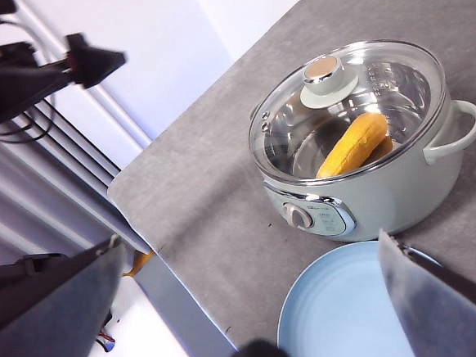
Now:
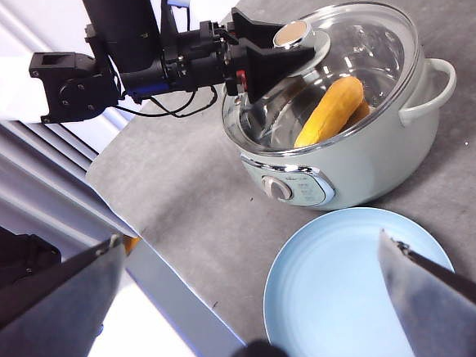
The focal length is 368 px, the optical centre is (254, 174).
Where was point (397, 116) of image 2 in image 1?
[422, 154]
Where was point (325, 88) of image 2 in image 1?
[350, 121]
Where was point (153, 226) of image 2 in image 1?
[170, 245]
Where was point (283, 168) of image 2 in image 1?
[304, 196]
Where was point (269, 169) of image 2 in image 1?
[291, 196]
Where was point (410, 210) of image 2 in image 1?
[431, 248]
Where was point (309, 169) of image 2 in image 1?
[331, 200]
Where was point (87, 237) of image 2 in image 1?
hidden
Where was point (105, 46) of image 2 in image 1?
moved
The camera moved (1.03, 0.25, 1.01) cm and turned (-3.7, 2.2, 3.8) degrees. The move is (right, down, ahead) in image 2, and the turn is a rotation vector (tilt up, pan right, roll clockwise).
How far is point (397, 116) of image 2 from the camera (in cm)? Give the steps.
In image 1: (422, 154)
Lens distortion: small
Without the rotation = (422, 154) rotated by (3.7, -2.2, -3.8) degrees = (404, 120)
Parallax in x = 404 - 397 = 7 px, too small to triangulate
Estimated depth ≈ 36.3 cm
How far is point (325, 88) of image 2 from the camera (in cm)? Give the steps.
In image 1: (350, 121)
Lens distortion: small
Without the rotation = (350, 121) rotated by (3.7, -2.2, -3.8) degrees = (332, 91)
Parallax in x = 332 - 325 = 7 px, too small to triangulate
Estimated depth ≈ 53.5 cm
